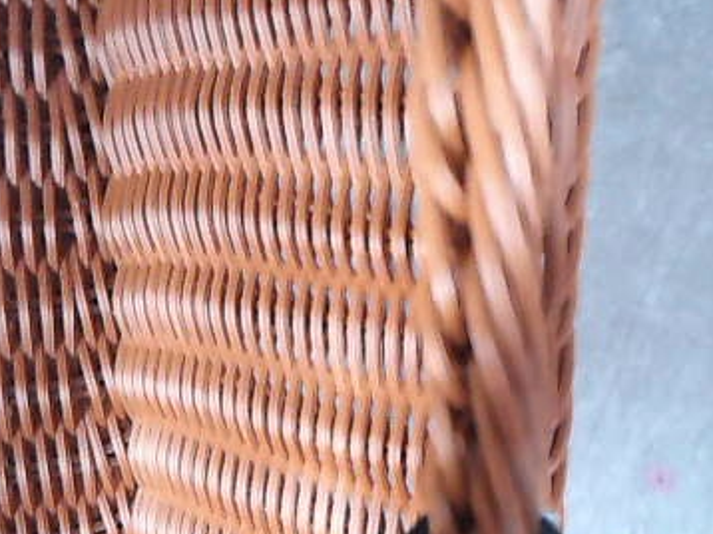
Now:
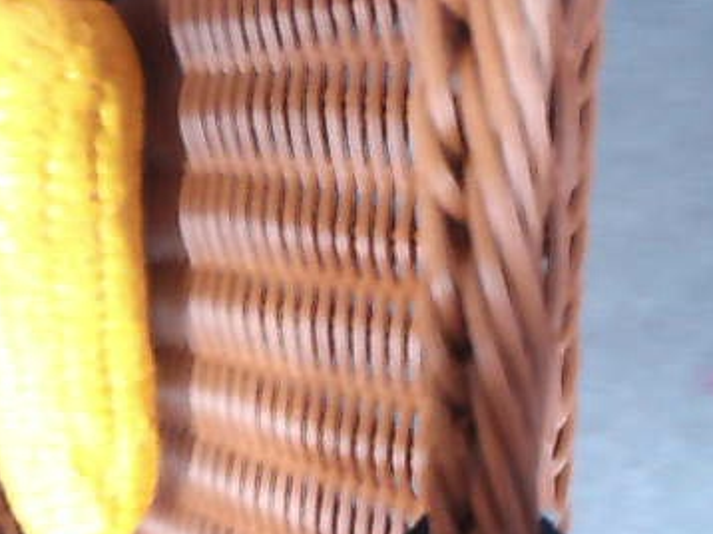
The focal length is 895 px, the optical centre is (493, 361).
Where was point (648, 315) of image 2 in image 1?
[591, 417]
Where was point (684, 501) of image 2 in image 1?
out of view
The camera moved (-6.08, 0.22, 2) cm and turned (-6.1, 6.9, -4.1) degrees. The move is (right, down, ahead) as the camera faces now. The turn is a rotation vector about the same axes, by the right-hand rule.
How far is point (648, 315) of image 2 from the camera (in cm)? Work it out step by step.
In image 1: (591, 417)
Lens distortion: small
Corrected for the turn = (591, 417) rotated by (6.1, -6.9, 4.1) degrees = (482, 325)
Parallax in x = 482 - 648 = -166 px
Pixels from centre = 482 - 493 = -11 px
Depth = (focal length * move right - pixels from centre * move ahead) / parallax = (895 * (-6.08) - (-11) * 2) / (-166) = (-5441.6 - (-22)) / (-166) = -5419.6 / (-166) = 32.6 cm
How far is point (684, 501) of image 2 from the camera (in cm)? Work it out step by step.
In image 1: out of view, so can't triangulate
Estimated depth: about 33.3 cm
